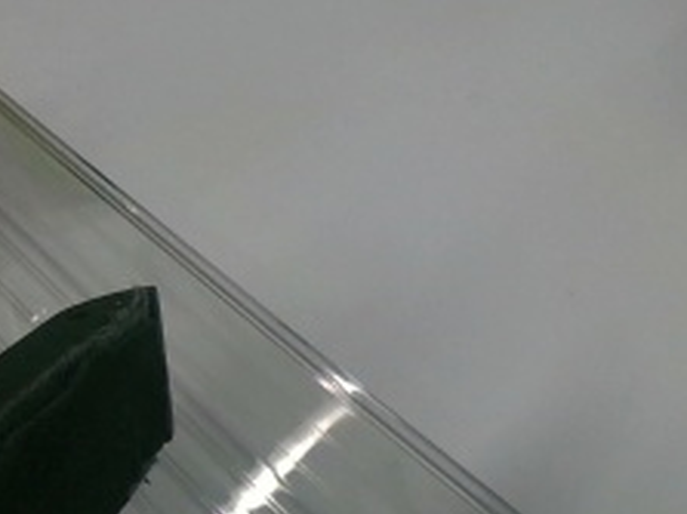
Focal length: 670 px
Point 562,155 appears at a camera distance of 25.0cm.
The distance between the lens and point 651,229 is 22.4cm.
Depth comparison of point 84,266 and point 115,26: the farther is point 115,26.
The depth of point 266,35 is 30.1cm.
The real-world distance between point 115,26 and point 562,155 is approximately 19.9cm.
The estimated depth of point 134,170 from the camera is 24.6cm.
